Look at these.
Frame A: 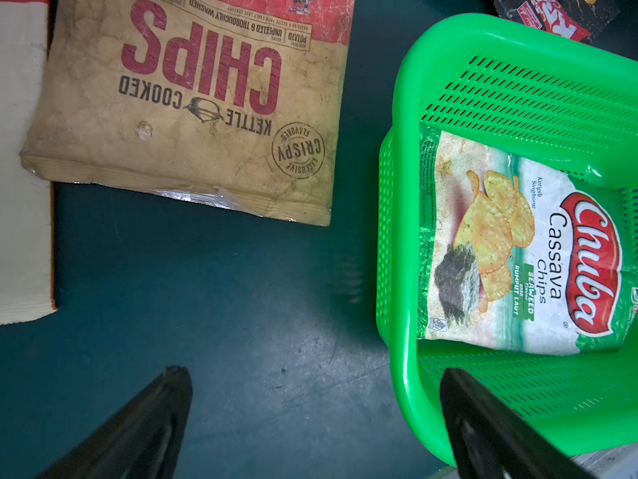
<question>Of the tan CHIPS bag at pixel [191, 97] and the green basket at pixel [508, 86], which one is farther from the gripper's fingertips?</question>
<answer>green basket</answer>
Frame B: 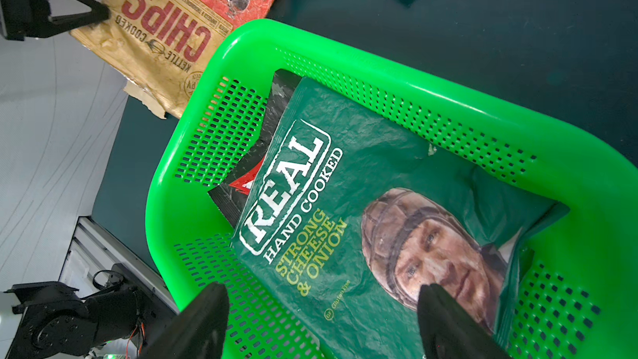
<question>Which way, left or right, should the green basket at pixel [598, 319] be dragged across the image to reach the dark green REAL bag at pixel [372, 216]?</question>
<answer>left</answer>
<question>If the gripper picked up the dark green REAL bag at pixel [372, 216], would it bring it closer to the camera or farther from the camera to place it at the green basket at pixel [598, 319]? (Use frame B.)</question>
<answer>closer</answer>
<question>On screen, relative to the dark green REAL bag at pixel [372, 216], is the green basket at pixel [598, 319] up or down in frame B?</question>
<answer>down</answer>
